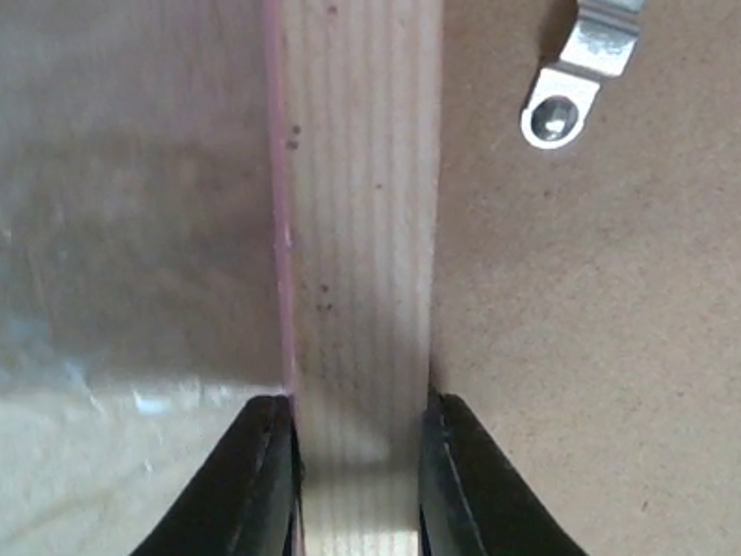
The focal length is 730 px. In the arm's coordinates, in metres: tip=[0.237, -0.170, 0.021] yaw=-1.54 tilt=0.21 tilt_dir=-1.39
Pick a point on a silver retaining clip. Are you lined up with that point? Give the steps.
Silver retaining clip: pixel (591, 47)
Spot straight below the gripper: (358, 436)
Error right in the picture ≈ 0.030 m
Error up in the picture ≈ 0.049 m
Picture right, in the arm's axes = (cos(yaw), sin(yaw)) = (cos(-1.54), sin(-1.54)) = (0.031, -1.000)
Picture up, in the arm's axes = (-sin(yaw), cos(yaw)) = (1.000, 0.031)
Move = error right × picture right + error up × picture up = 0.030 × (0.031, -1.000) + 0.049 × (1.000, 0.031) = (0.050, -0.028) m
Goal = tip + move = (0.237, -0.170) + (0.050, -0.028) = (0.287, -0.198) m
Distance to move = √(0.050² + (-0.028)²) = 0.057 m
Lined up (within 0.02 m)? 0.057 ≥ 0.02, so no
